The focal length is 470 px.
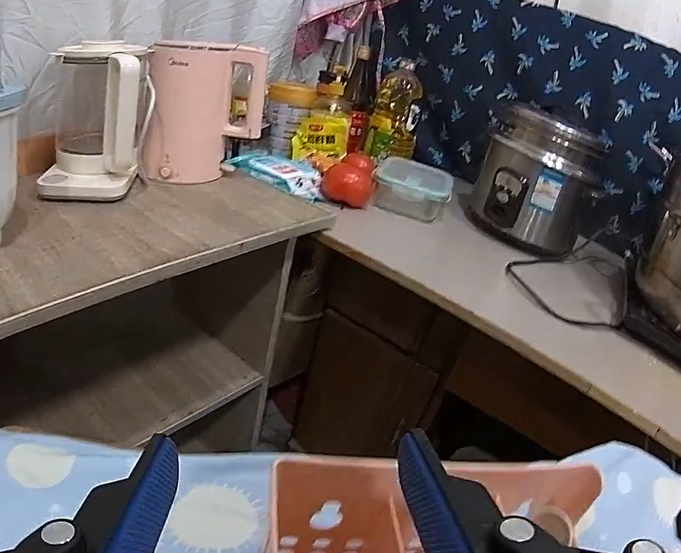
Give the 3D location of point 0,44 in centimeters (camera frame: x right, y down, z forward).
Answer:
(-38.6, -28.9, 39.5)

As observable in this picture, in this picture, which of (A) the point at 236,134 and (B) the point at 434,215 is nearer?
(A) the point at 236,134

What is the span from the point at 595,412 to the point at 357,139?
747mm

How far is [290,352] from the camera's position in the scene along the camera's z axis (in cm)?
97.9

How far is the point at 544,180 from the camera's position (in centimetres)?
78.7

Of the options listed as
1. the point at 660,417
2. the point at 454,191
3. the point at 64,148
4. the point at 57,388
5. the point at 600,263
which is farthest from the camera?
the point at 454,191

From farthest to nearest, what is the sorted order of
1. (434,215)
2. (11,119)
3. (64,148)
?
1. (434,215)
2. (64,148)
3. (11,119)

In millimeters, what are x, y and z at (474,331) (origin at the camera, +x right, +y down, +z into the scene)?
(210, 83, 709)

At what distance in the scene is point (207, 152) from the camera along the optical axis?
2.363 feet

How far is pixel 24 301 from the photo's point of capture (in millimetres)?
377

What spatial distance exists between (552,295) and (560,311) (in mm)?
51

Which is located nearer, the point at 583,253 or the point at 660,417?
the point at 660,417

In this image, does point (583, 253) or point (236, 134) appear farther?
point (583, 253)

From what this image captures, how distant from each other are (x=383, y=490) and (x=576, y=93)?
106.2 cm

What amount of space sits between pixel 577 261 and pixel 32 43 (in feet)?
3.609

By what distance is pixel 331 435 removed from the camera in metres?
1.037

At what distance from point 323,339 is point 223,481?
2.137ft

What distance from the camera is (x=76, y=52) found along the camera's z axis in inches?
20.63

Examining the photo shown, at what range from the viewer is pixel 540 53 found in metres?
0.966

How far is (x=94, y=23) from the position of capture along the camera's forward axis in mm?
609

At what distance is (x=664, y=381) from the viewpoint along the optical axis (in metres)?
0.578

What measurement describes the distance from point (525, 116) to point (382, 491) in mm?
780

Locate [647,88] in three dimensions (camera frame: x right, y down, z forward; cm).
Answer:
(70.2, -43.4, 83.5)
